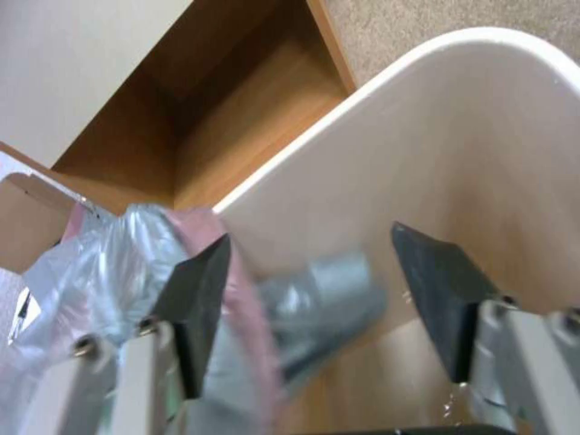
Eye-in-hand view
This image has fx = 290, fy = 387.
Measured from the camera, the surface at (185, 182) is 59.2 cm away.
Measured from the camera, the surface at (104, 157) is 48.7 cm away.
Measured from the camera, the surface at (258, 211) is 24.4 cm away.
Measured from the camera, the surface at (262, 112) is 53.5 cm away.
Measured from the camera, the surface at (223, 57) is 67.0 cm away.
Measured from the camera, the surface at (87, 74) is 33.9 cm away.
